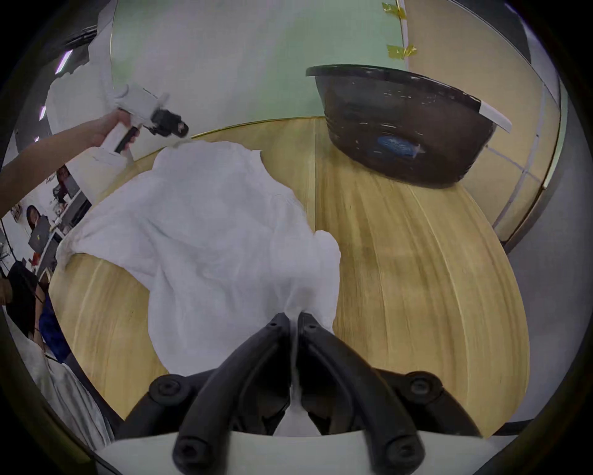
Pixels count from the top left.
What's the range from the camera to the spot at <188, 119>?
Roughly 46.5 cm.

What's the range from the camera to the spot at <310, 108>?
Roughly 45.2 cm.

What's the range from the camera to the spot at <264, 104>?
Roughly 44.7 cm.

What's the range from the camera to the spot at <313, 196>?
Roughly 22.3 cm.

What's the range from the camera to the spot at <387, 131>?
Roughly 18.2 cm.

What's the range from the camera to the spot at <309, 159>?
Roughly 28.7 cm.

